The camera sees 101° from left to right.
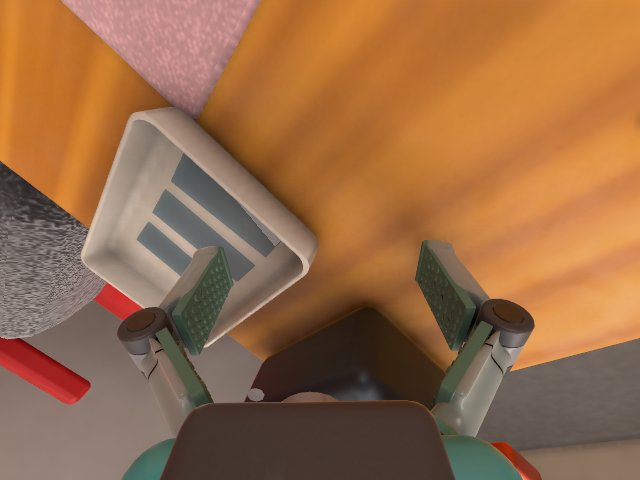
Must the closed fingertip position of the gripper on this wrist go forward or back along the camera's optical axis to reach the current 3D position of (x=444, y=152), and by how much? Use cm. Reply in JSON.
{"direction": "back", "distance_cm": 1.8}

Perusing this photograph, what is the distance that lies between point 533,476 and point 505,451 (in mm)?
14

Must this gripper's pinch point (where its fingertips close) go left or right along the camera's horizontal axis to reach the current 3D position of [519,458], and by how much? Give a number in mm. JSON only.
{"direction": "right", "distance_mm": 72}

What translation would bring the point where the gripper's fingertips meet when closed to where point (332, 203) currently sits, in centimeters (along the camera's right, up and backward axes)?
(0.6, 3.1, -0.9)

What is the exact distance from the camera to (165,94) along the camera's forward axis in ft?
0.43

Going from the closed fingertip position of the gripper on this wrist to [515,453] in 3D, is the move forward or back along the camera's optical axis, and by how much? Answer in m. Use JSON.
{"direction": "back", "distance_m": 0.038}

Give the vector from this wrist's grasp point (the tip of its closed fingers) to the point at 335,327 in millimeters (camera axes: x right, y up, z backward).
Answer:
(9, -46, -38)

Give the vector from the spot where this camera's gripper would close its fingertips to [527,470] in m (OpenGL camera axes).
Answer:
(0.074, -0.072, 0.039)

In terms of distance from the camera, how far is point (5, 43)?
14.3cm

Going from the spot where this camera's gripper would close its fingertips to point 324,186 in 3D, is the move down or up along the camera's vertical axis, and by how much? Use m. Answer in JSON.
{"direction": "up", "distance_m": 0.040}

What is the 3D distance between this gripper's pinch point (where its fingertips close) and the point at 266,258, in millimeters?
52

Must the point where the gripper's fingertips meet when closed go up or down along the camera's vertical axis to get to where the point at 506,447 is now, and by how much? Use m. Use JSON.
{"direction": "down", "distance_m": 0.065}

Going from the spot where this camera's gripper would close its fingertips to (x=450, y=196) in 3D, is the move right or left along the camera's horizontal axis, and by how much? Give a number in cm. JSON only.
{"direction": "right", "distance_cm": 6.1}

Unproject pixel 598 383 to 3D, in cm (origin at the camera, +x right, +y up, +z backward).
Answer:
(116.8, -60.2, -111.7)

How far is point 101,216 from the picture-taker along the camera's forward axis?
16.1 centimetres

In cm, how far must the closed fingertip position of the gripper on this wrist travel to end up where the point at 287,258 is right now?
4.0

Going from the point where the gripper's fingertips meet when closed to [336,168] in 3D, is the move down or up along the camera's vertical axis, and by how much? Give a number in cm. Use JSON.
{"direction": "up", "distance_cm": 4.7}

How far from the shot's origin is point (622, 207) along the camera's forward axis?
0.369 feet
